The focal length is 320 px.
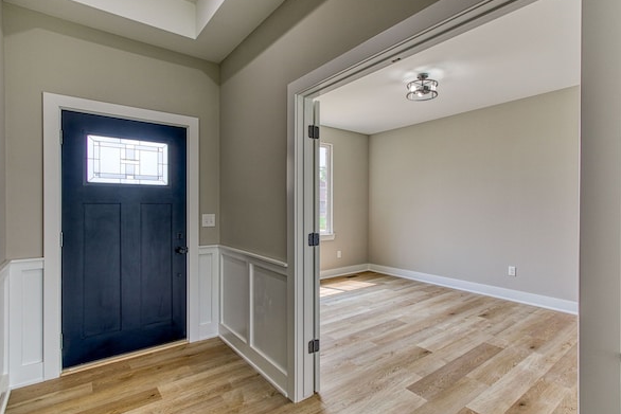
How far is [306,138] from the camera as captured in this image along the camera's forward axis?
2.13 meters

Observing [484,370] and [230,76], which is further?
[230,76]

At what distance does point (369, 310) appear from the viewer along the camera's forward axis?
12.8ft

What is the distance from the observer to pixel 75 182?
2518 mm

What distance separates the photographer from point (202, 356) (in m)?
2.72

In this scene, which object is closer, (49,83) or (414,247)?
(49,83)

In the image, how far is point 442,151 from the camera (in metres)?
5.06

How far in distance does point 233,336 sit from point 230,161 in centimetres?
158

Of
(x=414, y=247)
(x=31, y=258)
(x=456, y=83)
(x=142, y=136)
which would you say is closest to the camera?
(x=31, y=258)

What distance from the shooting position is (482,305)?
4.05m

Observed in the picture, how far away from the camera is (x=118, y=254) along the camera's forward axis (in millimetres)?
2688

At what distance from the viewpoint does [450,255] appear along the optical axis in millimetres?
4956

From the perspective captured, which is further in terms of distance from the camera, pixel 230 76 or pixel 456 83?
pixel 456 83

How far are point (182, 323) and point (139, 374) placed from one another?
0.60 meters

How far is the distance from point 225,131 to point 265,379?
7.11 ft

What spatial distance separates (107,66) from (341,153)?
388 cm

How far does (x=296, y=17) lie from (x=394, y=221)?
14.1ft

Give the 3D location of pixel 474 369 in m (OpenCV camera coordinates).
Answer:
(1.29, 1.27, 2.48)

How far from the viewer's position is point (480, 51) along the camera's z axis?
287cm

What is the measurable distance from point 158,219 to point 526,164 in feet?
14.5

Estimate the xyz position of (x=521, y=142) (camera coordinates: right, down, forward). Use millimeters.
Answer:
(2785, -850, 4167)

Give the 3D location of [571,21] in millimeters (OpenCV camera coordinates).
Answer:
(1974, -1400, 2392)

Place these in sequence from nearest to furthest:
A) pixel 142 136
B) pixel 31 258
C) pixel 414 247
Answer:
pixel 31 258 < pixel 142 136 < pixel 414 247
